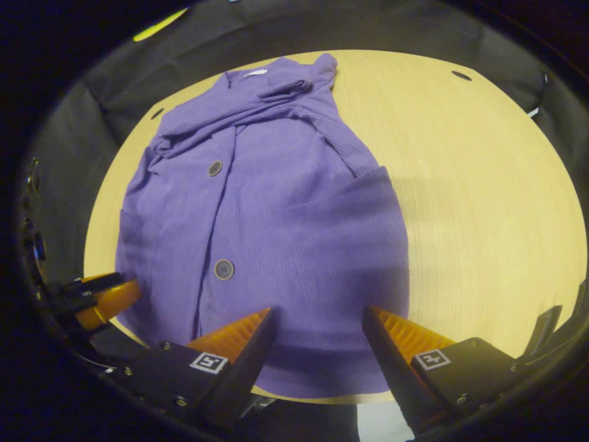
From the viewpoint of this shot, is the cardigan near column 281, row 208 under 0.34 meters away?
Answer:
yes
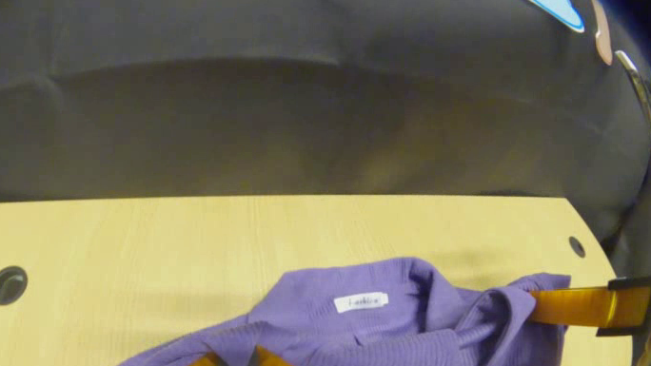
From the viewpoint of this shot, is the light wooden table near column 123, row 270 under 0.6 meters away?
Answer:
yes
